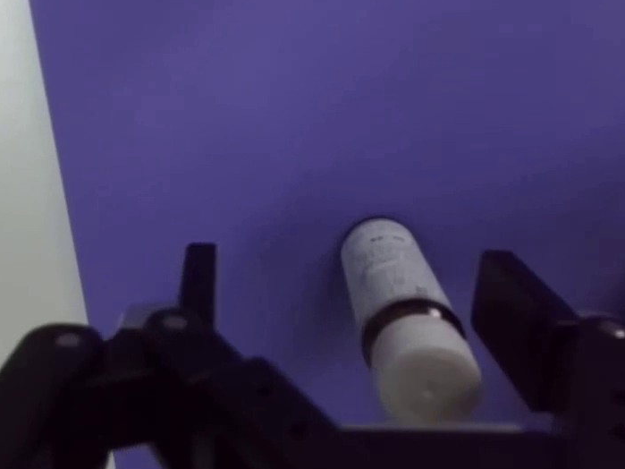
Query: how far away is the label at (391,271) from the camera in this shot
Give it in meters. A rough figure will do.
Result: 0.17 m
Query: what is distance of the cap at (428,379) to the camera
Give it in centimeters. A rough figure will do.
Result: 14 cm
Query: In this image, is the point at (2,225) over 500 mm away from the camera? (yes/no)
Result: No
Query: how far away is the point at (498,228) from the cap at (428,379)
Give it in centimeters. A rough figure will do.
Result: 9 cm
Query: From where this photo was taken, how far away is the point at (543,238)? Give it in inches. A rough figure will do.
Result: 9 in
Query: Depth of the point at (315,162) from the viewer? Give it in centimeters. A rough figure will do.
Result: 21 cm
